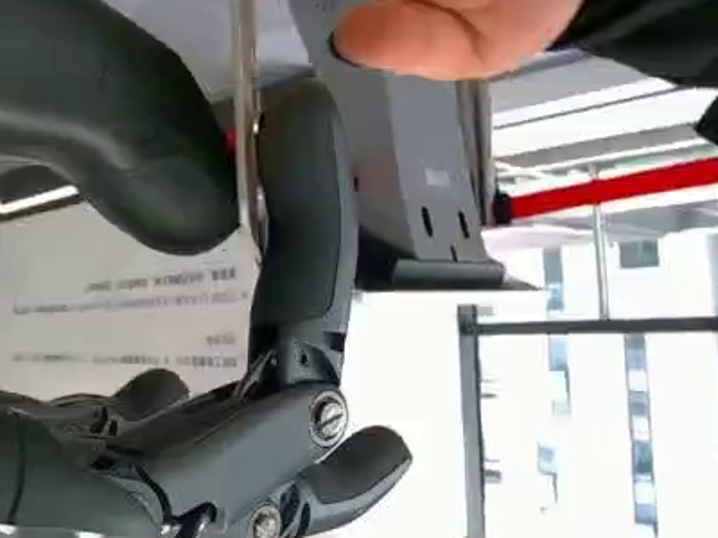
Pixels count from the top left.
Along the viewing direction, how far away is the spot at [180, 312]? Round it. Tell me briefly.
Maybe 3.9 meters.

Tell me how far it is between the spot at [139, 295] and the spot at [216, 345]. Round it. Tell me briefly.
Approximately 0.7 meters.

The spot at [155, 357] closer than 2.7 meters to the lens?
no

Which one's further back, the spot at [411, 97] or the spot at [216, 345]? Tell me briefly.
That would be the spot at [216, 345].

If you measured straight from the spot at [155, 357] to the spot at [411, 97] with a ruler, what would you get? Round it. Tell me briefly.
3.0 meters

